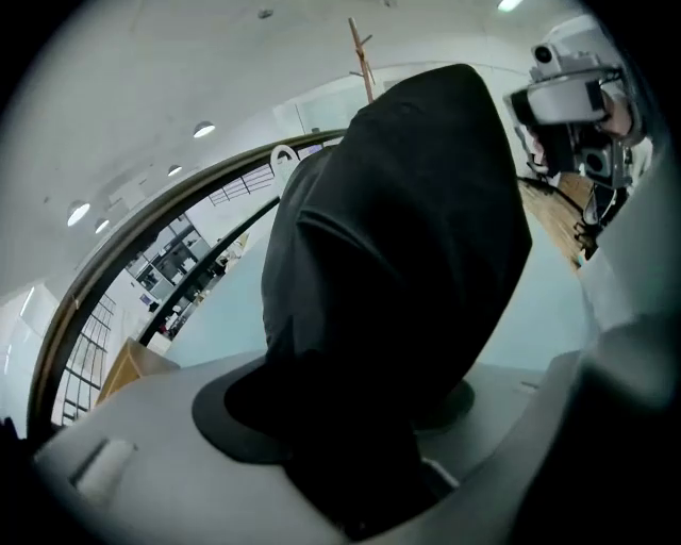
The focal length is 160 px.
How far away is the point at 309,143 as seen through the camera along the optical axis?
75.2cm

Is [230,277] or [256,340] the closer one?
[256,340]

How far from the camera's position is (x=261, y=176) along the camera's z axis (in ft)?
14.33

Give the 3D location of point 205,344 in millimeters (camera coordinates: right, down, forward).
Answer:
(-247, 141, 233)

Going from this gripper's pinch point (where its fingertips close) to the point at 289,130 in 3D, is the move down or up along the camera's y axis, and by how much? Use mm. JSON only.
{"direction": "up", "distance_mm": 3711}

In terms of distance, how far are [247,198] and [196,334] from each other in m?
5.48

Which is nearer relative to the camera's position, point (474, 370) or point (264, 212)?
point (474, 370)

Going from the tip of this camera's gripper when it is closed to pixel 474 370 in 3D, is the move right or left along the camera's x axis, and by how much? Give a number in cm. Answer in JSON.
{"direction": "right", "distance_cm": 14.0}

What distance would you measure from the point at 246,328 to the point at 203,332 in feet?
0.38

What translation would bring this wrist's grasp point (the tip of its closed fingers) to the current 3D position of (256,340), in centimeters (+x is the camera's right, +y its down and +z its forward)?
(-13.4, 5.7, 11.2)

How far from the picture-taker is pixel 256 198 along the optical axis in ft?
14.32

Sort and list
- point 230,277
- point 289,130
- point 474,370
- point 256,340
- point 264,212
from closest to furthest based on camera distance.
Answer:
point 474,370 → point 256,340 → point 230,277 → point 264,212 → point 289,130

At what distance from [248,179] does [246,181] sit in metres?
0.14

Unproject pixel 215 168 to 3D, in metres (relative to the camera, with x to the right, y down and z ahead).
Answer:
(-0.383, -0.314, 0.379)

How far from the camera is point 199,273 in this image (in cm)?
40.6

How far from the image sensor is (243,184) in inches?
178.33

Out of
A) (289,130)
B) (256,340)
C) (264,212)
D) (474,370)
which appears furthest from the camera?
(289,130)

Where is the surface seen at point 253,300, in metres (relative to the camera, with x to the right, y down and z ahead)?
(-0.161, 0.060, 0.283)

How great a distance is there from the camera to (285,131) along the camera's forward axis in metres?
3.35

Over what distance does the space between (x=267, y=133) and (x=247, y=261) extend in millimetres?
4888

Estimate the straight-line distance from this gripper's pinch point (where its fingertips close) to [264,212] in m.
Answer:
0.66

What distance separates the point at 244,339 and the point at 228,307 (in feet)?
0.34

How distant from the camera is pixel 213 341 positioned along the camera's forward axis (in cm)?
23.5

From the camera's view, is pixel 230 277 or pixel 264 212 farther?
pixel 264 212

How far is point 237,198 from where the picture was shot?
4581mm

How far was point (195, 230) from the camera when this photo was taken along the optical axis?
483.7cm

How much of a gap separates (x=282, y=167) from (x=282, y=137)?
188.64 inches
